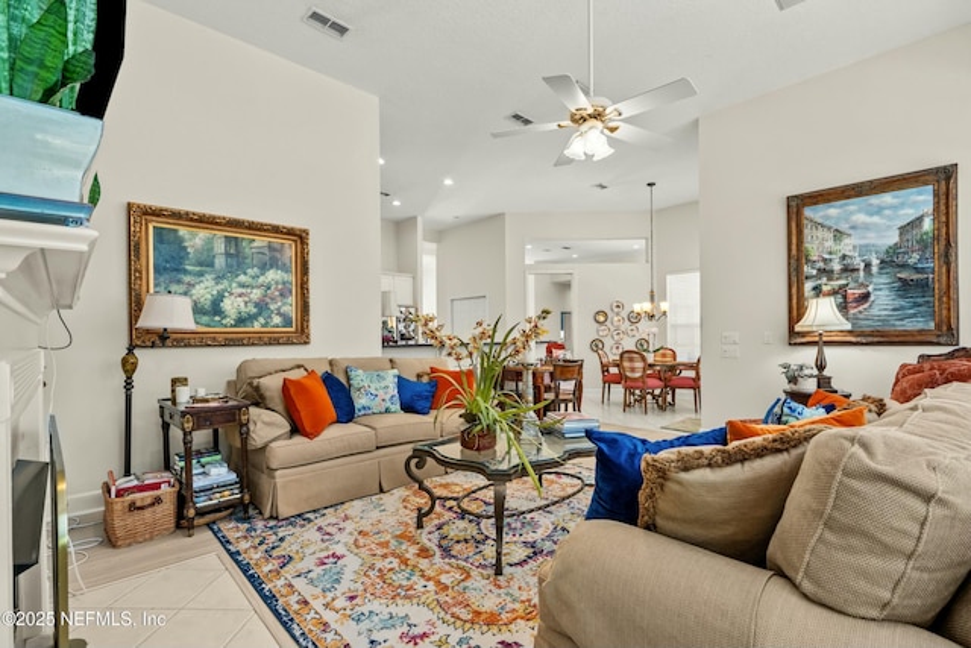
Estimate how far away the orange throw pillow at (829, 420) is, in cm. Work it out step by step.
Endpoints: (726, 431), (867, 416)
True span: about 39.5 cm
Span in the image = sqrt((867 - 726)^2 + (431 - 416)^2) = 142 px
Focal length: about 470 px
Depth = focal length * true span / span in the image = 470 * 39.5 / 142 = 130.7 cm
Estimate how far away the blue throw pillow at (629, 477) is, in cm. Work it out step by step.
Endpoints: (586, 436), (726, 436)
True span: about 36.7 cm
Span in the image = 726 - 586 = 140 px
Depth = focal length * true span / span in the image = 470 * 36.7 / 140 = 123.2 cm
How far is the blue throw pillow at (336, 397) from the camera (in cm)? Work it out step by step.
Endpoints: (328, 371), (346, 423)
True span: about 40.6 cm
Span in the image = sqrt((346 - 328)^2 + (423 - 371)^2) = 55 px
Depth = focal length * true span / span in the image = 470 * 40.6 / 55 = 346.9 cm
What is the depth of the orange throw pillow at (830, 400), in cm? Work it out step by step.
Endpoints: (809, 397), (849, 402)
True span: about 19.1 cm
Span in the image = sqrt((849 - 809)^2 + (402 - 397)^2) = 40 px
Depth = focal length * true span / span in the image = 470 * 19.1 / 40 = 224.4 cm
